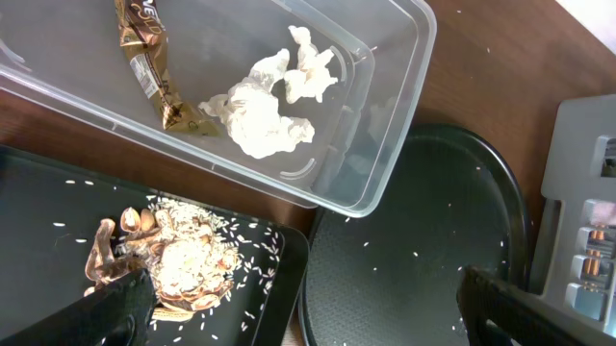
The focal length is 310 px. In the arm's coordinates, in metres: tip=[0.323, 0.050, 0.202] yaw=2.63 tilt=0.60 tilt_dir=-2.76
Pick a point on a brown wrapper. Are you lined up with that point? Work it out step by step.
Brown wrapper: pixel (141, 29)
Where the gripper would land, going straight down: (218, 209)
Gap right in the image ≈ -0.061 m
Gap up in the image ≈ 0.142 m
Image right, in the arm's axes = (cos(yaw), sin(yaw)) = (cos(2.63), sin(2.63)) = (-0.872, 0.490)
Image up, in the arm's axes = (-sin(yaw), cos(yaw)) = (-0.490, -0.872)
Move = gap right · image right + gap up · image up = -0.061 · (-0.872, 0.490) + 0.142 · (-0.490, -0.872) = (-0.016, -0.154) m
Goal = tip + move = (0.323, 0.050) + (-0.016, -0.154) = (0.307, -0.104) m
Length of the move = √((-0.016)² + (-0.154)²) = 0.155 m
Lined up (within 0.02 m)? 0.155 ≥ 0.02, so no
